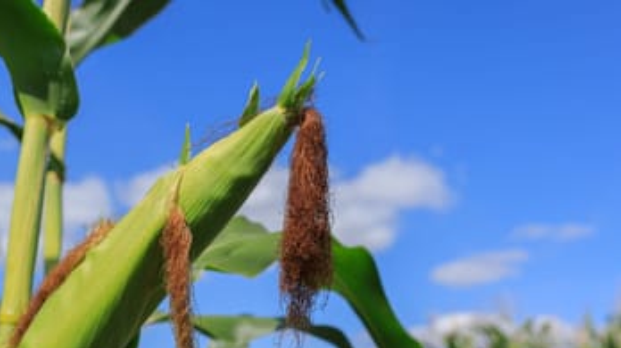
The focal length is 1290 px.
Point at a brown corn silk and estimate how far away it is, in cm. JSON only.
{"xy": [306, 223], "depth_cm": 57.2}
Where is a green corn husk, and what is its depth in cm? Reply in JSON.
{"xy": [113, 309], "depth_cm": 57.1}
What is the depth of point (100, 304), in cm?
56.9
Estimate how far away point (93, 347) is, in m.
0.582
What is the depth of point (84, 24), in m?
0.836
